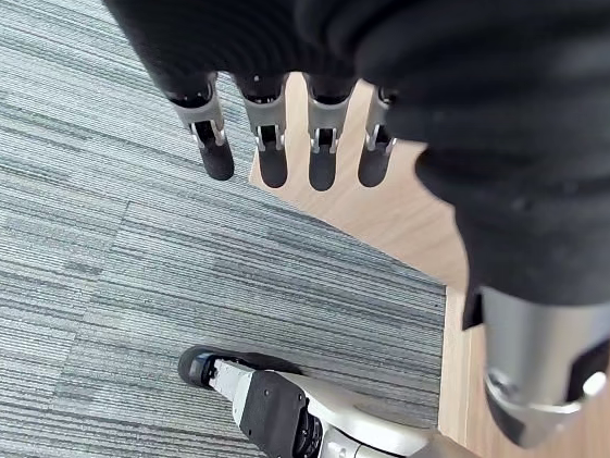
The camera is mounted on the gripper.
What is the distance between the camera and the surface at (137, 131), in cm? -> Close to 57.1 centimetres.
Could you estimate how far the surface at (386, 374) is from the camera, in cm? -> I'd say 55.3 centimetres.
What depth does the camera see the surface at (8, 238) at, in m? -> It's roughly 0.478 metres from the lens.
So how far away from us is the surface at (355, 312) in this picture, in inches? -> 22.5 inches from the camera.
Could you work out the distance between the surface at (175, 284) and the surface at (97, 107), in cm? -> About 32.7 centimetres, straight-line.
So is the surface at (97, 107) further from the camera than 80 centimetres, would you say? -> No.
